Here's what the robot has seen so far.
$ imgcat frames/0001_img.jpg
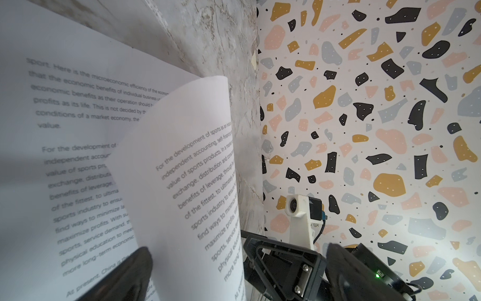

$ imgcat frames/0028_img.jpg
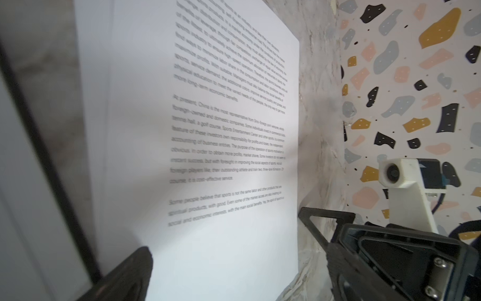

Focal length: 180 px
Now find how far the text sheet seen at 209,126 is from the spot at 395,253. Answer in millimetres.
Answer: Just about 180 mm.
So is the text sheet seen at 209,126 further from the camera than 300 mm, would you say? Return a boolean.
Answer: False
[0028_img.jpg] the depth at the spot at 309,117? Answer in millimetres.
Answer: Depth: 270 mm.
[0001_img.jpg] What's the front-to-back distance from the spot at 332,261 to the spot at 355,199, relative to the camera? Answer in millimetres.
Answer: Depth difference is 373 mm.
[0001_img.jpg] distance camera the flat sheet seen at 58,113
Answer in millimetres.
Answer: Its depth is about 103 mm.
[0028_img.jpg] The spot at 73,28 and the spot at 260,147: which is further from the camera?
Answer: The spot at 260,147, by depth.
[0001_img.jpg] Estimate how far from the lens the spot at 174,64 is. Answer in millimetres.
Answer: About 188 mm from the camera.
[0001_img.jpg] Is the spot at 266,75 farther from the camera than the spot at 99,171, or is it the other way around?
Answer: It would be the spot at 266,75.
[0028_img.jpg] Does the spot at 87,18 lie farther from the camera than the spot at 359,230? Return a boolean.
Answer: False
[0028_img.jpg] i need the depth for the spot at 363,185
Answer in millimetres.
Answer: Around 463 mm.
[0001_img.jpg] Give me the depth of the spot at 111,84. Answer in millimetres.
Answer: Maybe 129 mm.
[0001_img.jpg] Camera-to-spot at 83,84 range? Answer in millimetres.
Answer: Around 114 mm.
